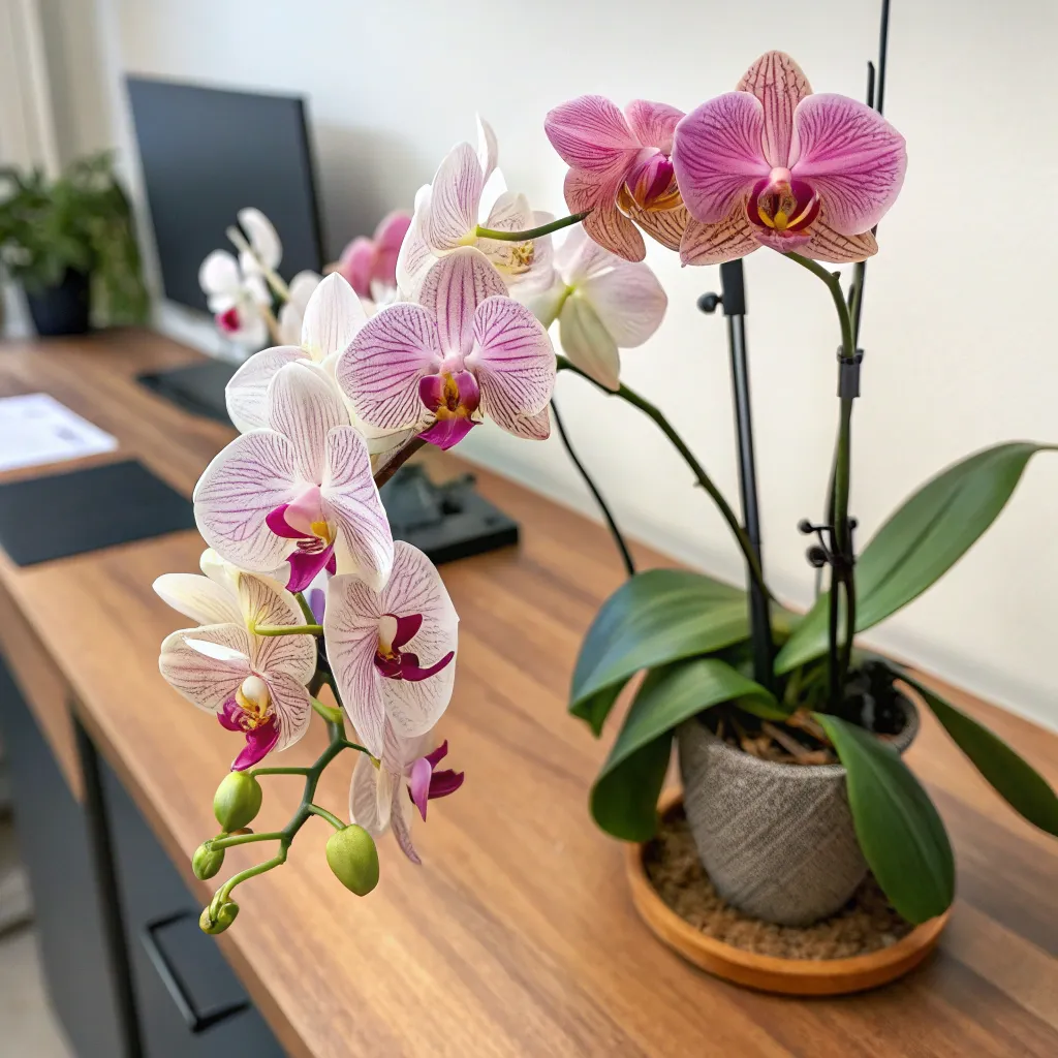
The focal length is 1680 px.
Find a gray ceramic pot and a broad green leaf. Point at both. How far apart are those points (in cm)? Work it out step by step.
Gray ceramic pot: at (773, 827), depth ≈ 96.8 cm
Broad green leaf: at (920, 542), depth ≈ 99.6 cm
Difference in the image plane ≈ 18.7 cm
Depth difference = 99.6 − 96.8 = 2.8 cm
Straight-line distance = √(difference in the image plane² + depth difference²) = √(18.7² + 2.8²) = 18.9 cm
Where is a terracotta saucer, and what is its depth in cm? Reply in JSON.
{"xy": [772, 964], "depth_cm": 98.0}
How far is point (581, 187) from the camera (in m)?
0.832
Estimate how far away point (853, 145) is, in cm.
79.3
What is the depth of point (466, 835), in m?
1.109
